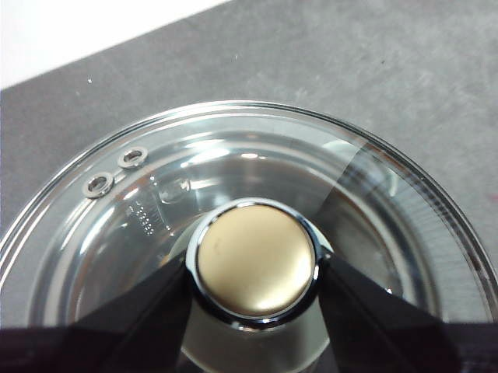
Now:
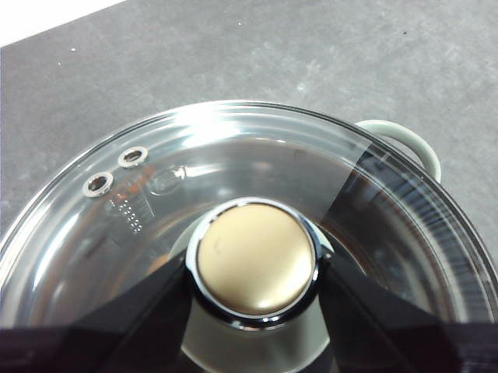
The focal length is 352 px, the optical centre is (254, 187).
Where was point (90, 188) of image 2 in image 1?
moved
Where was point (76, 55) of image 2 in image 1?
[93, 86]
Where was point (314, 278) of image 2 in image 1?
moved
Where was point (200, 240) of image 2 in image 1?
moved
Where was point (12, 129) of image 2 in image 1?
[37, 150]
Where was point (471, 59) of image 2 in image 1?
[442, 84]
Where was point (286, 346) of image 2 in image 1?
moved
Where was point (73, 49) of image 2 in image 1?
[90, 80]
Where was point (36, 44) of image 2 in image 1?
[57, 76]
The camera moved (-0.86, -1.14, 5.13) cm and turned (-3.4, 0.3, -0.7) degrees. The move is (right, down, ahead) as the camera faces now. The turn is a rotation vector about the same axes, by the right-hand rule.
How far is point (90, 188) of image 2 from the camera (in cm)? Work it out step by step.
Match in image 1: it moved, so can't triangulate
Estimated depth ≈ 19.7 cm
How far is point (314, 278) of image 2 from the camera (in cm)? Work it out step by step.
Match in image 1: it moved, so can't triangulate
Estimated depth ≈ 10.8 cm
